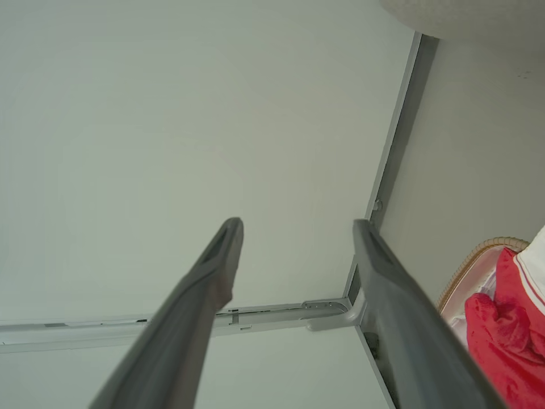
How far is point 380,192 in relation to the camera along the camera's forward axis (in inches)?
35.98

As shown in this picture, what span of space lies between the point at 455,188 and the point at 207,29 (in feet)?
2.052

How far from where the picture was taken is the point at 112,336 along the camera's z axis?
863mm

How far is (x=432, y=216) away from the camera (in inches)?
26.32

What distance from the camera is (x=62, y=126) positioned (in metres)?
0.628

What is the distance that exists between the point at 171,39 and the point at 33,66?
28.1 cm

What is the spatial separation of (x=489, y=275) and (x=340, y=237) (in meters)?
0.504

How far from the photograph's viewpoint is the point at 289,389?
28.81 inches

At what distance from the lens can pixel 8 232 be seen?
742 mm

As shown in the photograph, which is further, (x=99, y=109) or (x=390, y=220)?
(x=390, y=220)

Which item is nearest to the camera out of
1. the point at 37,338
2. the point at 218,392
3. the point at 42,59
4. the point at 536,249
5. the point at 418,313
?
the point at 418,313

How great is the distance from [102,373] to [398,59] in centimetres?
109.3

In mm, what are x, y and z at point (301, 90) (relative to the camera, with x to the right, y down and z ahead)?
(69, -267, 648)

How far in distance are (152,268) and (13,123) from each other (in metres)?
0.491

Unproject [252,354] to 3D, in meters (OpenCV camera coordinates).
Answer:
(-0.058, 0.433, 0.810)

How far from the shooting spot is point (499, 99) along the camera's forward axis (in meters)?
0.487

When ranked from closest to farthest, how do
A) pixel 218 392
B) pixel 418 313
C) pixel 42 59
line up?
1. pixel 418 313
2. pixel 42 59
3. pixel 218 392

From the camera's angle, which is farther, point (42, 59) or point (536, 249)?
point (42, 59)

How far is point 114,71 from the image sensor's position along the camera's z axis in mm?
588

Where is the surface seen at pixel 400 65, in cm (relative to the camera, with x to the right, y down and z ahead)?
(30.3, -32.9, 63.9)

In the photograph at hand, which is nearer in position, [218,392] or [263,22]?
[263,22]

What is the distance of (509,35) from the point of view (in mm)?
227

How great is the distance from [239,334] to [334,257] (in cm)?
38.6
